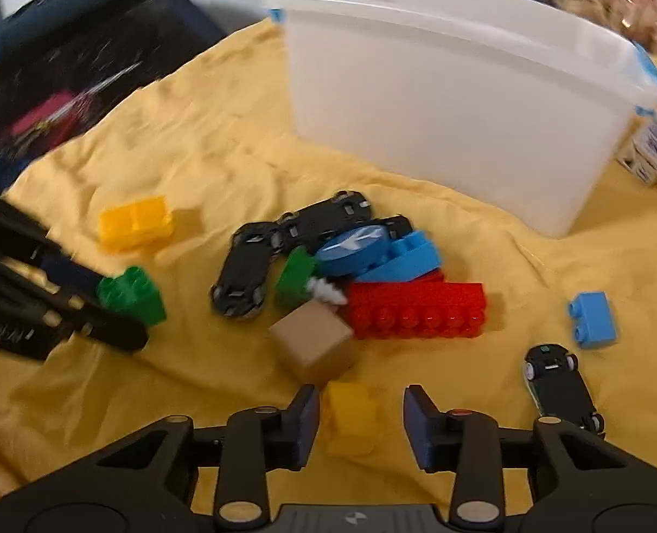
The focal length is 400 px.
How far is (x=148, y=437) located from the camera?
0.258 ft

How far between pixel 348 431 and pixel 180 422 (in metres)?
0.09

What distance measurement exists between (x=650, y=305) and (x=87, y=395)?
14.01 inches

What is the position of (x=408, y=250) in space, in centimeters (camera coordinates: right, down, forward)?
(4.4, -0.9, 22.1)

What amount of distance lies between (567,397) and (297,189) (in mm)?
221

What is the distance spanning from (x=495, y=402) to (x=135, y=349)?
185 mm

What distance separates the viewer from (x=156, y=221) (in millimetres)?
255

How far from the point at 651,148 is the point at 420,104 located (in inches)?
11.30

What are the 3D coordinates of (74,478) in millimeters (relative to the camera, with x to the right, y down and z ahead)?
(-48, 37, 56)

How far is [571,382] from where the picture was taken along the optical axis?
0.17 meters

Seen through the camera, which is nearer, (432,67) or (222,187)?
(432,67)

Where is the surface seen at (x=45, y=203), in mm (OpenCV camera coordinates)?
(-249, -60, 290)

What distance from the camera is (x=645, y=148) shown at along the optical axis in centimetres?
31.6

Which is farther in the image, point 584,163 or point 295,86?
point 295,86

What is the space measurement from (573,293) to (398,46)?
0.19 metres

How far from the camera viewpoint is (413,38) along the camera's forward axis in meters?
0.21

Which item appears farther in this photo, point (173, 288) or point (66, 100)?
point (66, 100)

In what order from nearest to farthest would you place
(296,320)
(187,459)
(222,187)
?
(187,459) < (296,320) < (222,187)

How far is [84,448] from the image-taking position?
0.17 metres

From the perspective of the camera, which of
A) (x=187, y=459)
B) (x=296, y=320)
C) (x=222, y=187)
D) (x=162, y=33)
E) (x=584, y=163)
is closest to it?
(x=187, y=459)

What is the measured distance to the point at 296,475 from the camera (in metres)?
0.16

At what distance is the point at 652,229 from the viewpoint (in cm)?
26.0

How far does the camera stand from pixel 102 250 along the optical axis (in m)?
0.25
